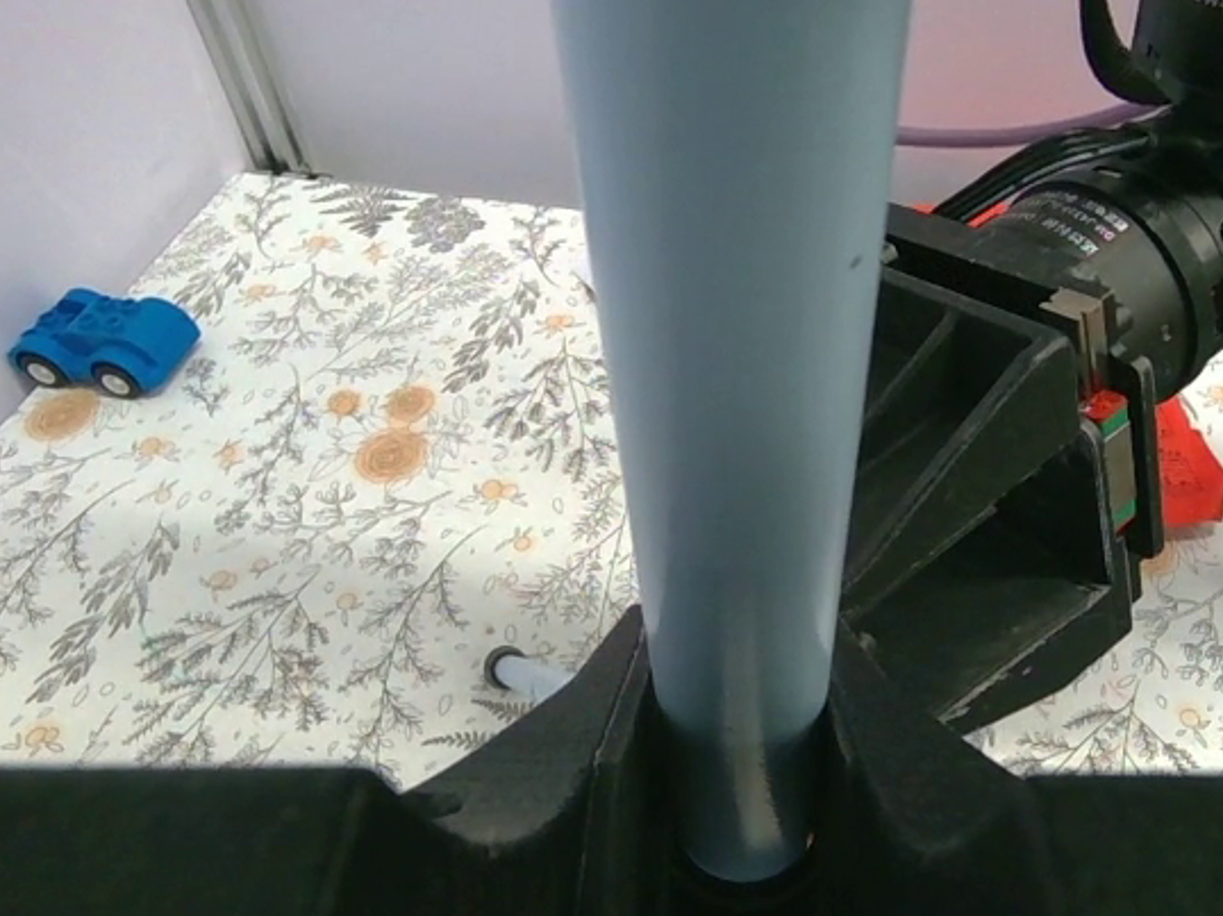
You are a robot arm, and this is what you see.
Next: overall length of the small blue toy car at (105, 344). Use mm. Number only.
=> 94
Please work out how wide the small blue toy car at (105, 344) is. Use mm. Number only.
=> 55
